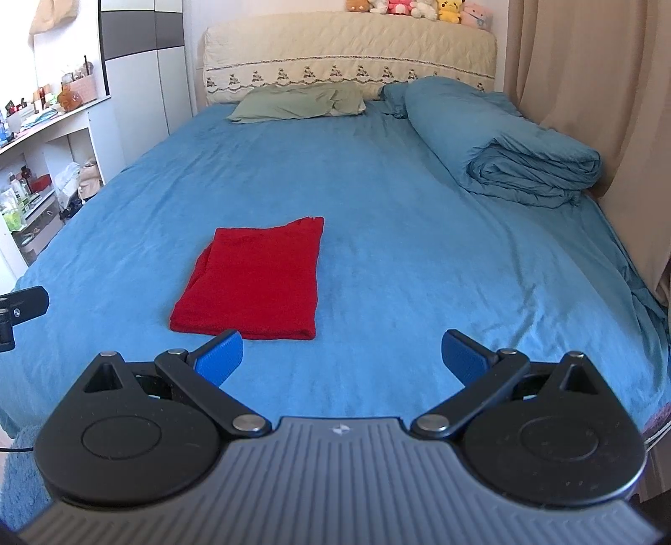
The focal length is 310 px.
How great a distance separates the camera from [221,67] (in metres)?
1.499

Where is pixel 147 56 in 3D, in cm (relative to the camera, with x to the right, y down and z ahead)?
(-95.8, -104.4, 105.9)

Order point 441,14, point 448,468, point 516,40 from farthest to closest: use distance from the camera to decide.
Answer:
point 441,14
point 516,40
point 448,468

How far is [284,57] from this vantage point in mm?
1482

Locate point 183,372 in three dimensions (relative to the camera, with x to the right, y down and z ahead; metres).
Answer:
(-0.044, 0.030, 0.076)

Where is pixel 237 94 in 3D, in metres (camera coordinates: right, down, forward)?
(-0.615, -1.033, 1.592)

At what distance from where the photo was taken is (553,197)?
0.717m

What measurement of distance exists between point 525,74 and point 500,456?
146.7 cm

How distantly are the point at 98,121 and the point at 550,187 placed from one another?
5.175 feet

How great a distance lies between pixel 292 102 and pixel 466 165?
3.398 feet

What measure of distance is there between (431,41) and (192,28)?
147.3 cm

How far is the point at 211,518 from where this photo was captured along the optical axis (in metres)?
0.034

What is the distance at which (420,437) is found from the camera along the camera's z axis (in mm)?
55

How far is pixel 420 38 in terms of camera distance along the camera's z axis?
4.572 ft

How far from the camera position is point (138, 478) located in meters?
0.036

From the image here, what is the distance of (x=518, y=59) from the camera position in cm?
97.3

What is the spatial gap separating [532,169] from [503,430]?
861 millimetres

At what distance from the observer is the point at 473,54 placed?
55.37 inches

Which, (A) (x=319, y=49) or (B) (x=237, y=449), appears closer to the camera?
(B) (x=237, y=449)

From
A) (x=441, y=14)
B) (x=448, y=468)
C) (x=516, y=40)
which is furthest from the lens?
(x=441, y=14)

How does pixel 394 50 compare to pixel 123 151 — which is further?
pixel 394 50

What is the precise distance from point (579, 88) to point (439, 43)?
1.085 meters

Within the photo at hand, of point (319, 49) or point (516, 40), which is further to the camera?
point (319, 49)
